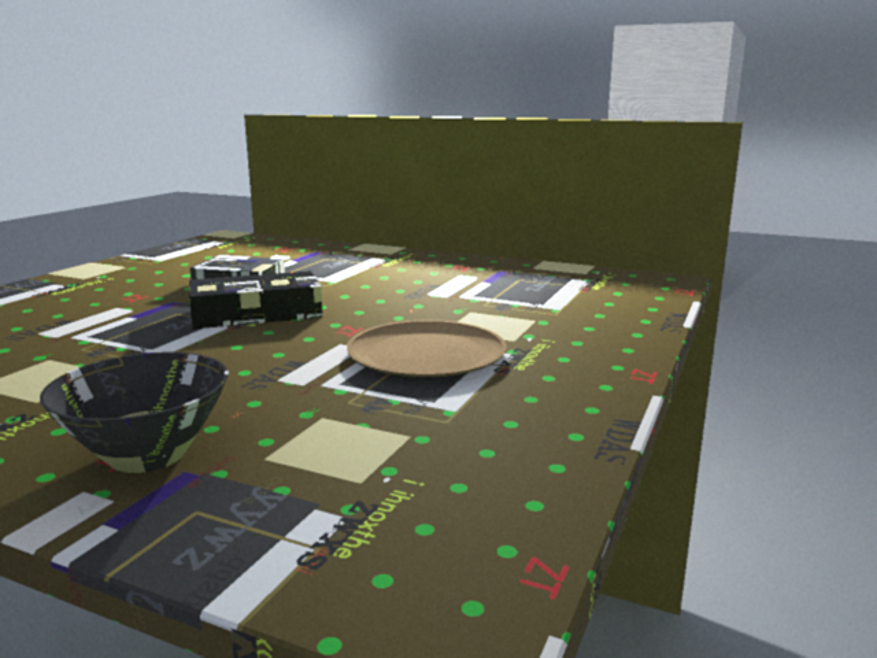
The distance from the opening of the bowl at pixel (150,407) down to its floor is 48 millimeters.
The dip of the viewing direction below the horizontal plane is 18 deg.
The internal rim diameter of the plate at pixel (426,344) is 149 millimeters.
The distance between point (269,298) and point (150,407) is 277 millimeters.
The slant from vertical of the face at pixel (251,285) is 89 deg.
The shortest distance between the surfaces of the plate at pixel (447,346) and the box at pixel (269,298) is 94 millimeters.
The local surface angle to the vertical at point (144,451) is 34 deg.
